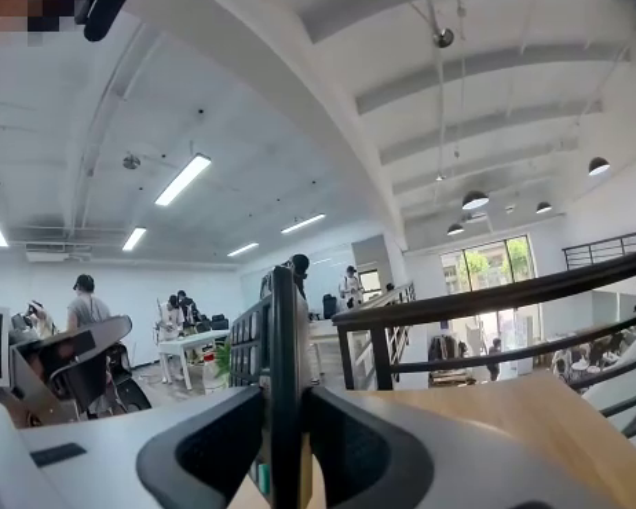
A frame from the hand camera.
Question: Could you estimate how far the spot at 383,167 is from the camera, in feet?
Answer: 15.5 feet

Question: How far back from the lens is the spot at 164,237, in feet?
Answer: 17.3 feet

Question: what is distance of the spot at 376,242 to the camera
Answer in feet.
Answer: 20.1 feet

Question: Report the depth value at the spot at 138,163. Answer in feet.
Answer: 6.0 feet

